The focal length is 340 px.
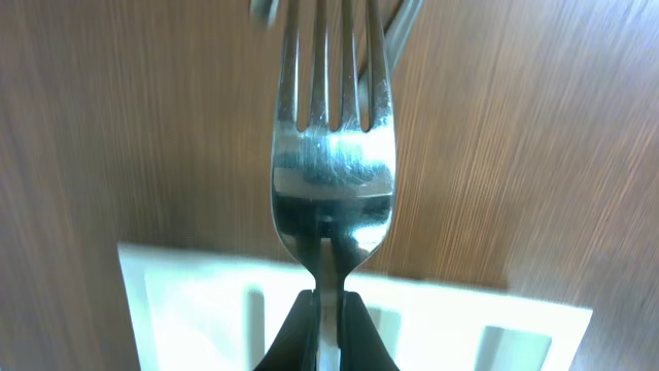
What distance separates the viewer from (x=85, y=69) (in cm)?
26.2

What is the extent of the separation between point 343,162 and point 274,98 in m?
0.18

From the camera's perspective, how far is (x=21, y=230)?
0.33m

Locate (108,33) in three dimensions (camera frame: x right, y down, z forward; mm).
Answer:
(-164, -114, 249)

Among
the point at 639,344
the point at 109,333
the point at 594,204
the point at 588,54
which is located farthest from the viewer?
the point at 109,333

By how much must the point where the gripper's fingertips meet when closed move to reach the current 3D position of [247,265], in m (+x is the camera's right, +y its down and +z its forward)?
(-0.058, 0.025, 0.153)

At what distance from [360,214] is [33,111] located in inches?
13.13

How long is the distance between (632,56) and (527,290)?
18.0 cm

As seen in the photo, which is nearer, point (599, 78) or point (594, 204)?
point (599, 78)

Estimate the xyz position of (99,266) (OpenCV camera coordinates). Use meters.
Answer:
(-0.225, 0.081, 0.327)

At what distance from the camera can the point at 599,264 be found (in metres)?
0.25

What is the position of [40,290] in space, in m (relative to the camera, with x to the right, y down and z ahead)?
(-0.303, 0.112, 0.350)

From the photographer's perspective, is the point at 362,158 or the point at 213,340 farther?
the point at 213,340

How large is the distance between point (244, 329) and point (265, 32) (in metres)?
0.27

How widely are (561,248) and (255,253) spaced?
0.809 ft

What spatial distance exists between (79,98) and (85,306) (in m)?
0.22

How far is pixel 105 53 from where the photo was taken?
10.03 inches

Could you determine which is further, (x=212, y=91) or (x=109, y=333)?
(x=109, y=333)

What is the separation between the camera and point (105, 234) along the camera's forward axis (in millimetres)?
313

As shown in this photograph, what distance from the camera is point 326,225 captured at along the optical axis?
0.08 meters

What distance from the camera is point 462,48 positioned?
219mm

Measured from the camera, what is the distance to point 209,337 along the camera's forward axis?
1.097 ft

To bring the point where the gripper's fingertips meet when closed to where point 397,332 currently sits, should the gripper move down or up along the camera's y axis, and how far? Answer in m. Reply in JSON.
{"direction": "down", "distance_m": 0.098}

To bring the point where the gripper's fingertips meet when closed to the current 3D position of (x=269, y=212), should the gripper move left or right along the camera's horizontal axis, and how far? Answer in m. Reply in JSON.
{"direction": "left", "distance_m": 0.048}

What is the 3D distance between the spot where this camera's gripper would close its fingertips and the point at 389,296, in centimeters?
15.7

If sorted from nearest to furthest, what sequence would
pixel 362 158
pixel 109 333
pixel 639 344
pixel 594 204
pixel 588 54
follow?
pixel 362 158 < pixel 588 54 < pixel 594 204 < pixel 639 344 < pixel 109 333

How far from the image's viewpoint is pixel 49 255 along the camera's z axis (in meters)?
0.33
